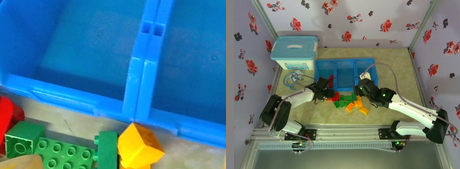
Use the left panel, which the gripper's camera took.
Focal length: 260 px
How far should I advance the hand so its fingertips are level with the bins near column 143, row 48? Answer in millimeters.
It's 130 mm.
Where's the bins near column 143, row 48 relative to the claw, left or right?
It's right for the bins near column 143, row 48.
